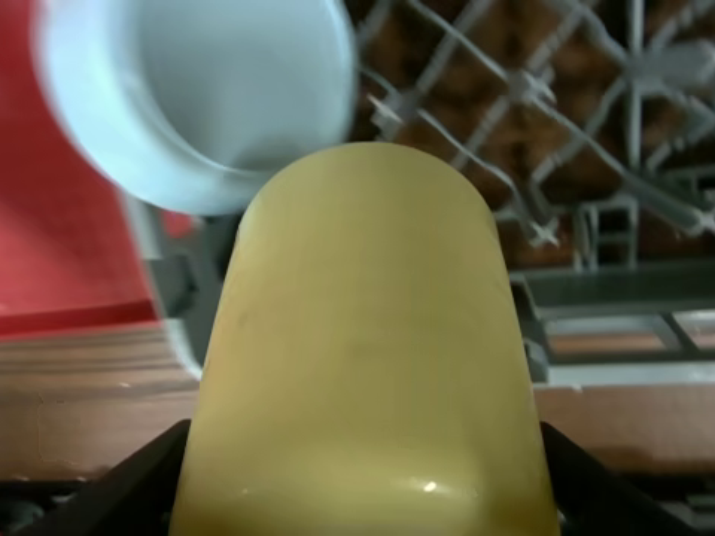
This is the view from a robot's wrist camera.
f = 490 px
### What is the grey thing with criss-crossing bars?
It is a rack, like one for drying dishes.

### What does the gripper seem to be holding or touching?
A smooth yellow cup-like object

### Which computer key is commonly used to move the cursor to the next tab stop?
The Tab key

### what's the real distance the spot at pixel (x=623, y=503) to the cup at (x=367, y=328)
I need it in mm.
41 millimeters.

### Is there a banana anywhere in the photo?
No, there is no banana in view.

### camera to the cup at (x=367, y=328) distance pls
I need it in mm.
72 millimeters.

